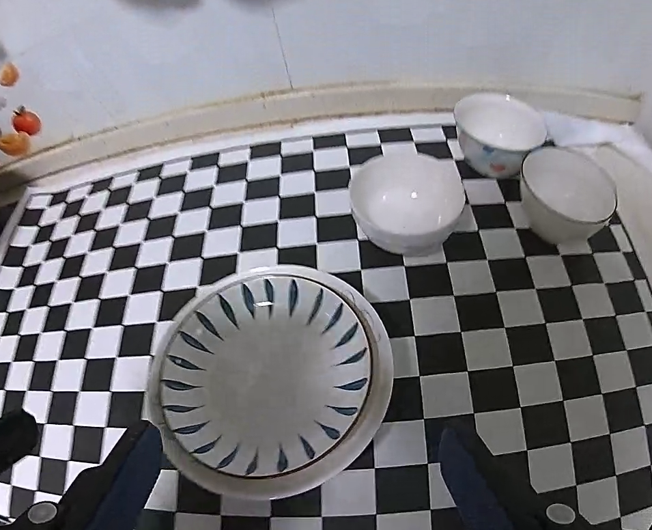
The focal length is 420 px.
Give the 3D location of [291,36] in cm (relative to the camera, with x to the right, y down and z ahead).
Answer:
(-4.0, -29.9, 49.2)

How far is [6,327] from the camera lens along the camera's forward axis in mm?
447

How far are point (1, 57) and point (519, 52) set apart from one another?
0.749 m

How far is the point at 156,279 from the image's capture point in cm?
45.6

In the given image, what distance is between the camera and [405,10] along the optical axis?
456 mm

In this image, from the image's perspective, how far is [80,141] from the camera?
59.7 centimetres

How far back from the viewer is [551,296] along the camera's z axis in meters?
0.383

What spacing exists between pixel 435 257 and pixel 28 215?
2.033ft

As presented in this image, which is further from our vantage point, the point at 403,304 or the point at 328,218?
the point at 328,218

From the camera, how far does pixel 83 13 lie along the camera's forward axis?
16.63 inches

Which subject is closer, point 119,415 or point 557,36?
point 119,415

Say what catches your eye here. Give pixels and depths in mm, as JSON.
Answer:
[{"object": "black-and-white checkered mat", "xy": [508, 341], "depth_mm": 363}, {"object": "flower-printed bowl", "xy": [498, 129], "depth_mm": 458}, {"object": "plain white bowl", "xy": [405, 202], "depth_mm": 450}, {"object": "thin-rimmed bowl", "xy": [567, 192], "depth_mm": 414}]

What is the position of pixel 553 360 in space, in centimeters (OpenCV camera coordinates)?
(21.4, 8.3, 34.7)

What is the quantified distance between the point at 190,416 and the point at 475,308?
0.279 m

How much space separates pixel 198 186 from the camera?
0.531 m

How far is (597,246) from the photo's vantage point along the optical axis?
41.0 cm

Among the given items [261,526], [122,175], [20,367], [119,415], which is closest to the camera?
[261,526]

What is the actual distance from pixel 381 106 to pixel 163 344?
42.8cm
